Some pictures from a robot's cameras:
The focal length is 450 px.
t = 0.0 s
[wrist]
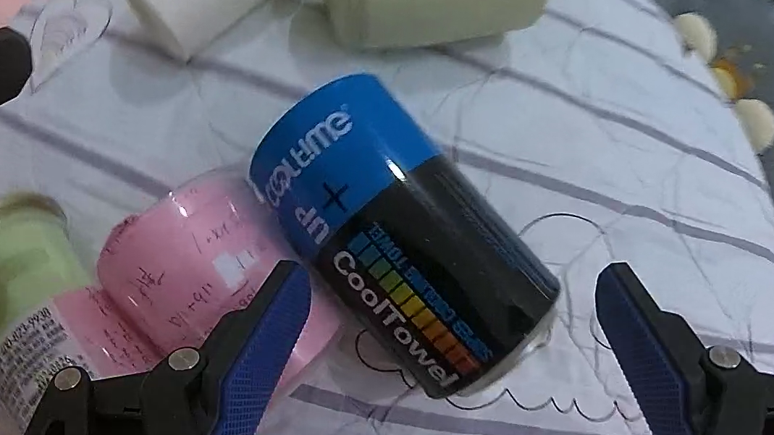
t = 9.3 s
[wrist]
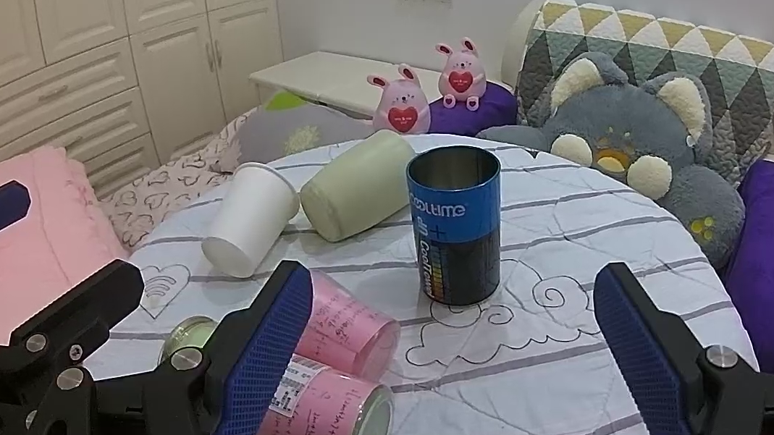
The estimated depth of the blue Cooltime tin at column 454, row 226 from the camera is 295 mm.
